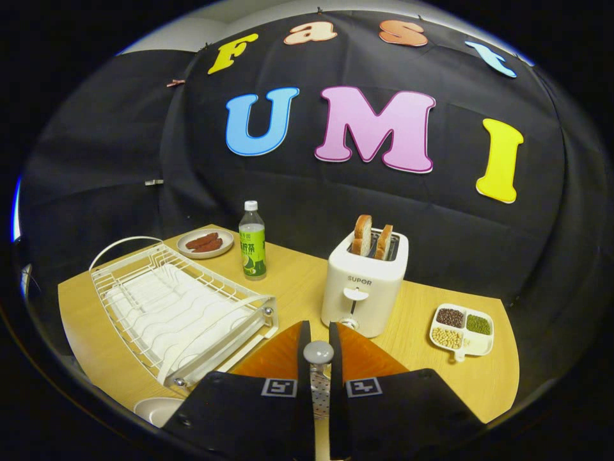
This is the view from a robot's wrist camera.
Input: Looking at this photo, what's the depth of the table near 291,288? Answer in a sentence.
Output: The z-distance from the camera to the table near 291,288 is 47.0 centimeters.
Input: At what distance from the camera does the white toaster near 364,288 appear? Answer in a sentence.
Output: The white toaster near 364,288 sits 27.3 centimeters from the camera.
Input: Are the camera and the bottle near 252,241 separated by more than 90 centimeters?
Output: no
